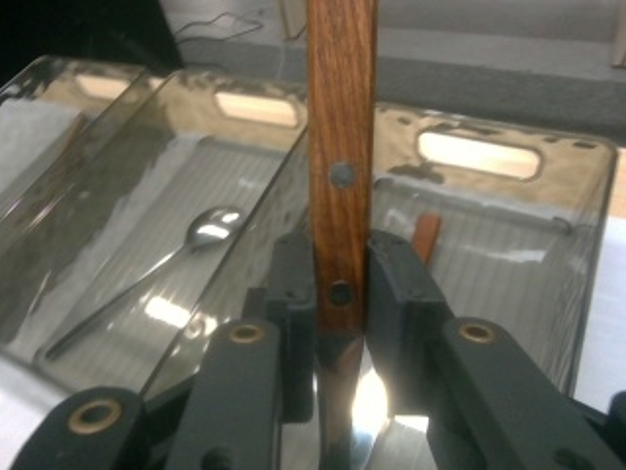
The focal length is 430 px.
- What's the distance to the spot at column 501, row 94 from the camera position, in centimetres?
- roughly 140.7 centimetres
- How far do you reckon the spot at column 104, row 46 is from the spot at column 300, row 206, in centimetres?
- roughly 137.6 centimetres
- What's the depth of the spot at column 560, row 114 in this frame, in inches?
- roughly 52.0 inches
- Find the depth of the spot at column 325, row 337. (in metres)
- roughly 0.087 metres
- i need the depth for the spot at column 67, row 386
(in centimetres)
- roughly 29.6 centimetres
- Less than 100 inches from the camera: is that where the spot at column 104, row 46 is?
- yes
